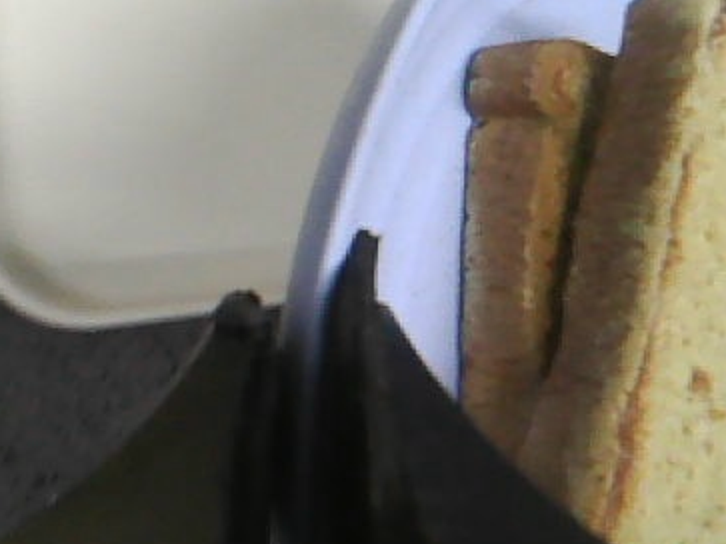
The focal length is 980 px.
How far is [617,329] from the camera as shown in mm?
163

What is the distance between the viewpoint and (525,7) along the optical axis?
187 mm

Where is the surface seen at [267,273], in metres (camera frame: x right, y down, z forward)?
(-0.030, 0.000, 0.307)

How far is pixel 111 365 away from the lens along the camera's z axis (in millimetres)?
275

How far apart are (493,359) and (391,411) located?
0.09 m

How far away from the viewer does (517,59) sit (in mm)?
173

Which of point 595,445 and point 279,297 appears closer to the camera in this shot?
point 595,445

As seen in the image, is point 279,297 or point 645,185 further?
point 279,297

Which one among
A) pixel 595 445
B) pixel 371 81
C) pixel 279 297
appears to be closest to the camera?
pixel 371 81

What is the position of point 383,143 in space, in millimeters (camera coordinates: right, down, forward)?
(3, -22, 163)

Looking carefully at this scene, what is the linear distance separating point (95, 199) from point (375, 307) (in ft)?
0.61

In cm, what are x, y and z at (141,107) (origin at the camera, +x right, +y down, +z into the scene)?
(-6.9, -5.1, 29.7)

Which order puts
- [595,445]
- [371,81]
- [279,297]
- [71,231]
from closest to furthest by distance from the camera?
[371,81] < [595,445] < [71,231] < [279,297]

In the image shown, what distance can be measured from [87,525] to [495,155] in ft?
0.40

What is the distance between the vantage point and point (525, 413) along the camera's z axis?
6.81 inches

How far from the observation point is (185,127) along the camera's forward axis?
304 millimetres

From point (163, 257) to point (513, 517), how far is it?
22.4cm

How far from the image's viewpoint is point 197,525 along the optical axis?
0.237 feet

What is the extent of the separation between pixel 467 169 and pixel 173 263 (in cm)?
13.2

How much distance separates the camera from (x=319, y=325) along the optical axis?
0.12 m

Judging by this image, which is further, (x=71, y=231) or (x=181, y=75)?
(x=181, y=75)

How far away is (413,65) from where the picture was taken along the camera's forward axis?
0.17m

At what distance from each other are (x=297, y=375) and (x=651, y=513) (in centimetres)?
7.4
